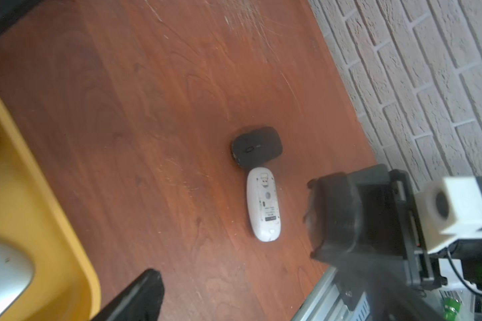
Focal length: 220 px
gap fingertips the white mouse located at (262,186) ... 275 mm.
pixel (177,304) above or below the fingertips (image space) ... Below.
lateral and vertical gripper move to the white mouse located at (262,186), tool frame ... Left by 8 mm, down by 133 mm.
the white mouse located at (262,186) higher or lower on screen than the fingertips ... Higher.
